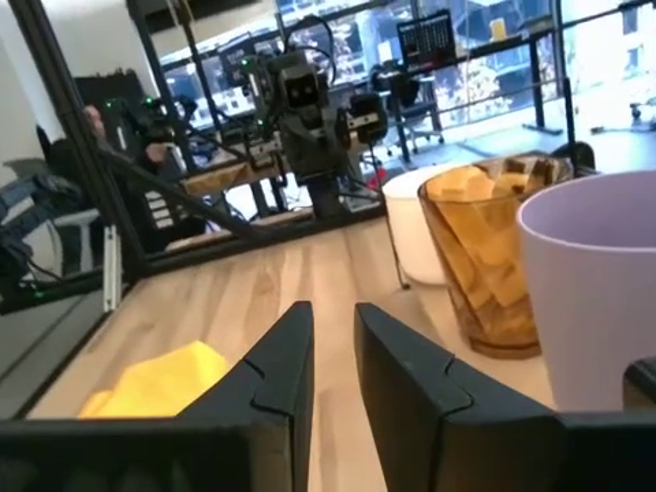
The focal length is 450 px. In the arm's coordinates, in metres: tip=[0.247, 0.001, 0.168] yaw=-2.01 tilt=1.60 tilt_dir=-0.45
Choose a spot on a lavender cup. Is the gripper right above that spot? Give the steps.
Lavender cup: pixel (645, 295)
Going straight down, the gripper lands: below the image
Error right in the image: about 0.084 m
Error up in the image: about 0.016 m
Image right, in the arm's axes = (cos(yaw), sin(yaw)) = (cos(-2.01), sin(-2.01)) = (-0.425, -0.905)
Image up, in the arm's axes = (-sin(yaw), cos(yaw)) = (0.905, -0.425)
Move = error right * image right + error up * image up = 0.084 * (-0.425, -0.905) + 0.016 * (0.905, -0.425) = (-0.021, -0.083) m
Goal = tip + move = (0.247, 0.001) + (-0.021, -0.083) = (0.226, -0.082) m
Length of the move = sqrt((-0.021)^2 + (-0.083)^2) = 0.086 m
Lined up (within 0.02 m)? 0.086 >= 0.02, so no
